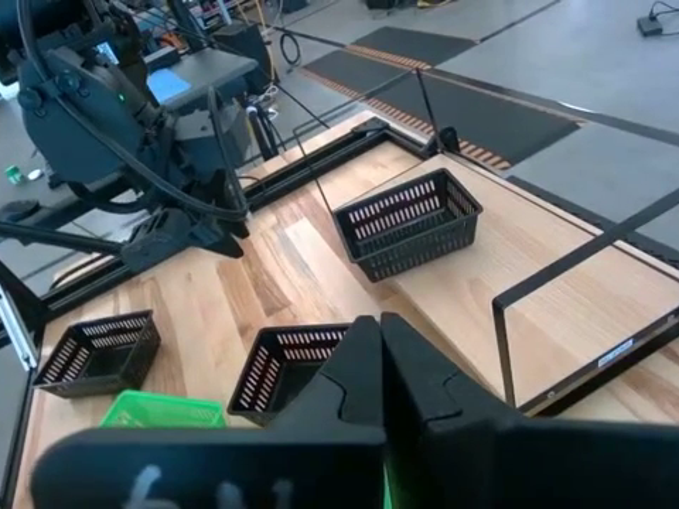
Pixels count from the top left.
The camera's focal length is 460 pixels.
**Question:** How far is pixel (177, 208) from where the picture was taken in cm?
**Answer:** 35.6 cm

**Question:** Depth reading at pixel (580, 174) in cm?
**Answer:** 196.9 cm

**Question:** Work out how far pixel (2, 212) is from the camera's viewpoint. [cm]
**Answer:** 109.3 cm

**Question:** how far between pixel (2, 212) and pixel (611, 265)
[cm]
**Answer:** 127.2 cm

